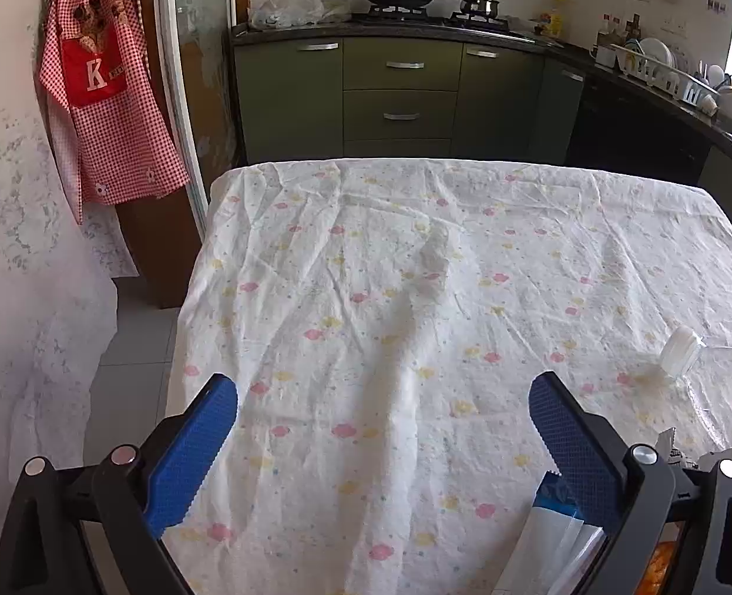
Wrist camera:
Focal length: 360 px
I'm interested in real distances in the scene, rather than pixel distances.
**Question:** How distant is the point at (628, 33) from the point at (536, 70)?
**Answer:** 59.0 cm

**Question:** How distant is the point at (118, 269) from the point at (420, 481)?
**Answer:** 112.2 cm

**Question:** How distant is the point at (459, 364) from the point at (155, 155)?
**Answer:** 76.1 cm

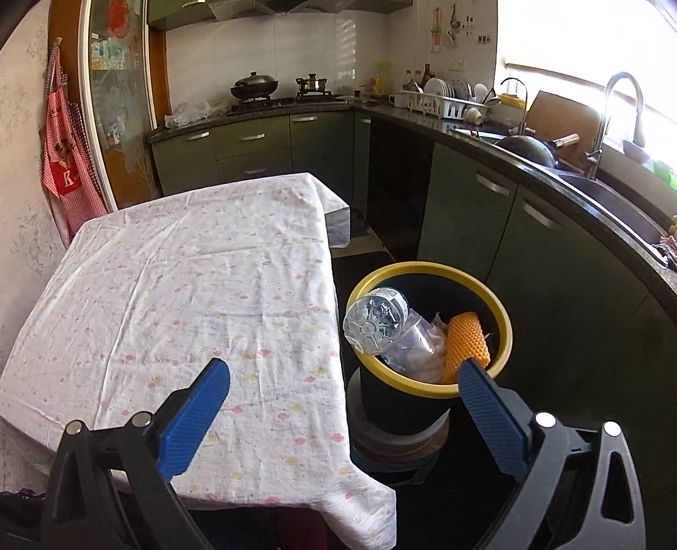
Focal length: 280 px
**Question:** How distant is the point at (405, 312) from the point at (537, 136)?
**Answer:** 106.2 cm

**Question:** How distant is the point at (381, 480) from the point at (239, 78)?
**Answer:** 238.7 cm

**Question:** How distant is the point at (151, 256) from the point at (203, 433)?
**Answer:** 42.4 cm

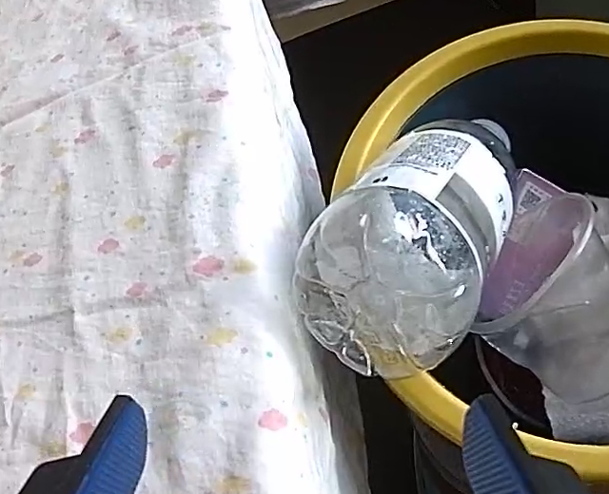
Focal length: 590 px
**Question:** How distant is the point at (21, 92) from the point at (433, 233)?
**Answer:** 25.2 cm

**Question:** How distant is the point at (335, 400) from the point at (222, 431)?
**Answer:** 6.3 cm

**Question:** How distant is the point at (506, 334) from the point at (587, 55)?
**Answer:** 15.7 cm

